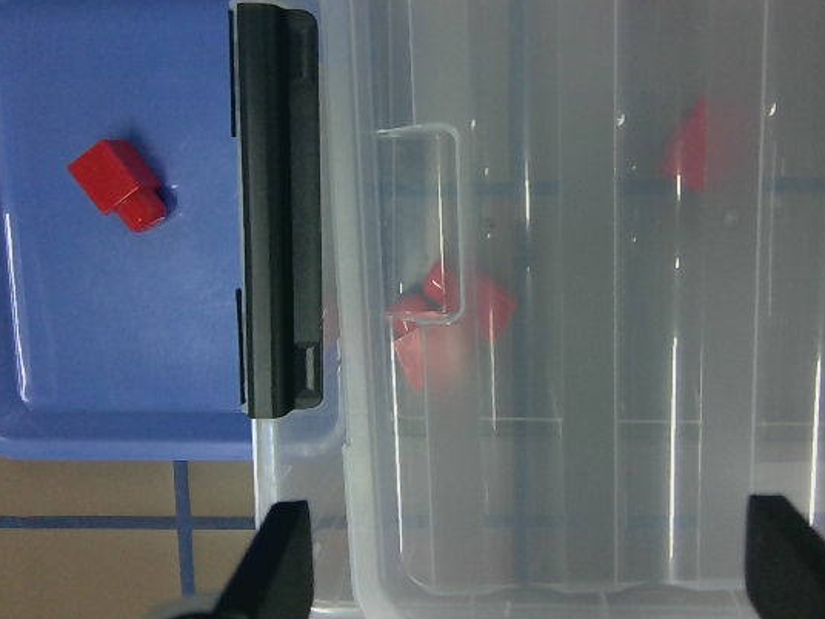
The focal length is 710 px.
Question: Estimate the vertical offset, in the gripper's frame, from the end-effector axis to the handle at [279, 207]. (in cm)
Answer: The up/down move of the end effector in its own frame that lines it up with the handle at [279, 207] is 6.2 centimetres up.

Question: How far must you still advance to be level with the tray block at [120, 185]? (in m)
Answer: About 0.291 metres.

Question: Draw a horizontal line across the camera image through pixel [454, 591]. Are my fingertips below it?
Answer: No.

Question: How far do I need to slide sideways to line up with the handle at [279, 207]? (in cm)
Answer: From here, 9.4 centimetres to the left.

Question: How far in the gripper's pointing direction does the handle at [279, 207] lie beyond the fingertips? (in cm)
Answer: About 14.9 centimetres.

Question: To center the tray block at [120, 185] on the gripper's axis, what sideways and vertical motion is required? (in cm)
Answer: Move the gripper 23.1 centimetres to the left and 6.9 centimetres up.

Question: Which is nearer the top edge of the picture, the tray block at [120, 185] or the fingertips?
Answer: The tray block at [120, 185] is closer to the top edge than the fingertips.

